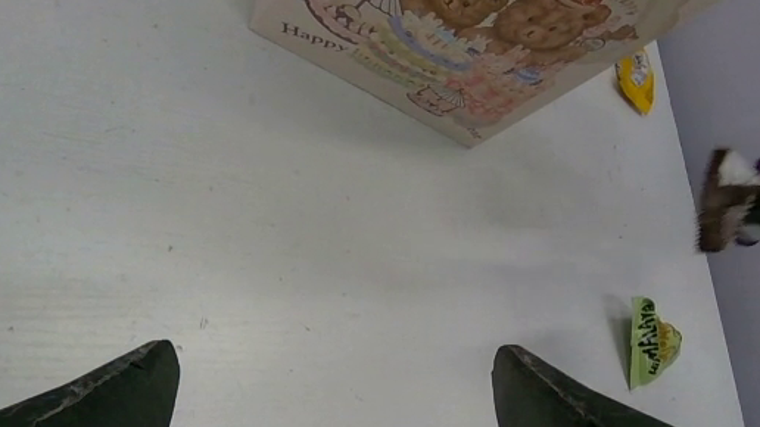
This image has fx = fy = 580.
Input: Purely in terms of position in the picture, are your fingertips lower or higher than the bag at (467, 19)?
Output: lower
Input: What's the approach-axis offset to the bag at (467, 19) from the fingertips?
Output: approximately 0.258 m
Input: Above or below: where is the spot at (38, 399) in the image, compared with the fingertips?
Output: below
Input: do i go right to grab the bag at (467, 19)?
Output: yes
